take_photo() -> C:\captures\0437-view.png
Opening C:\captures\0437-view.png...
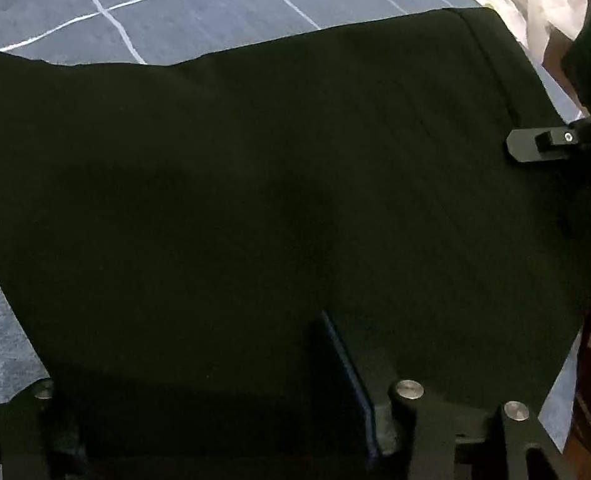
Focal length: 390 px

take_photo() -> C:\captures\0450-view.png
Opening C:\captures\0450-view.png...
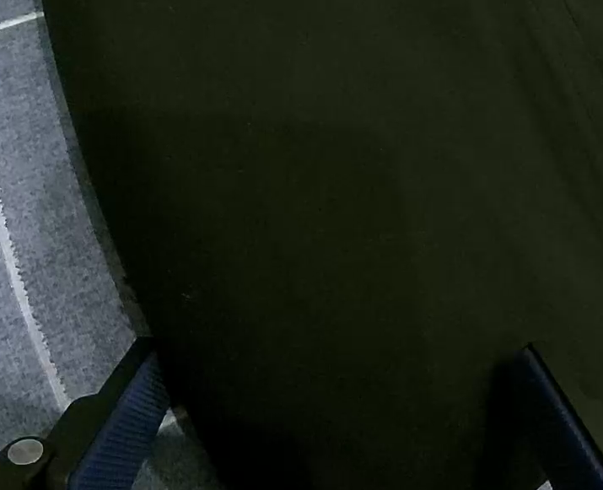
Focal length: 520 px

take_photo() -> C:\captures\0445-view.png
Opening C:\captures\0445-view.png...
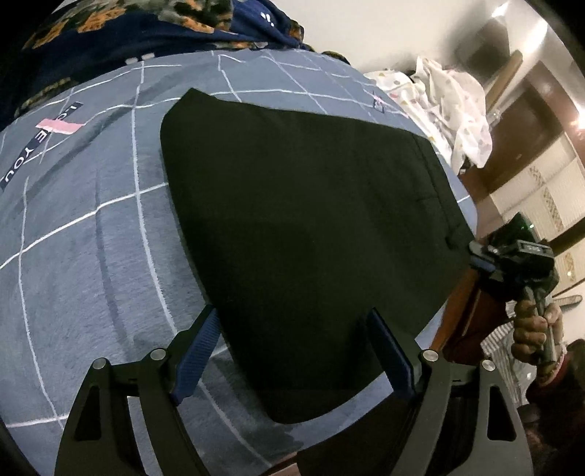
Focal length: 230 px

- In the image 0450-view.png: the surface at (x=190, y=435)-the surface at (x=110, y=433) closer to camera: surface at (x=110, y=433)
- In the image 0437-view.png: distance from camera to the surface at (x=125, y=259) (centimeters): 10.3
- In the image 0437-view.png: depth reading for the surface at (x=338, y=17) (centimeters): 24.8
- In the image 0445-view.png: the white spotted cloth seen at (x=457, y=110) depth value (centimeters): 60.7
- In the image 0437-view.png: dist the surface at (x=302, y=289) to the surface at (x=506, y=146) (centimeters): 13.5
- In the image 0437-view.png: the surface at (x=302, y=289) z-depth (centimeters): 11.9
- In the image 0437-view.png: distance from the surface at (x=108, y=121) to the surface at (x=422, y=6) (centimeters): 34.3
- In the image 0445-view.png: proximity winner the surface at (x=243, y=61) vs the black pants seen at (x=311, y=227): black pants seen at (x=311, y=227)
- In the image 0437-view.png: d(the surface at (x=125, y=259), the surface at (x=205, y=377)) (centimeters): 4.1
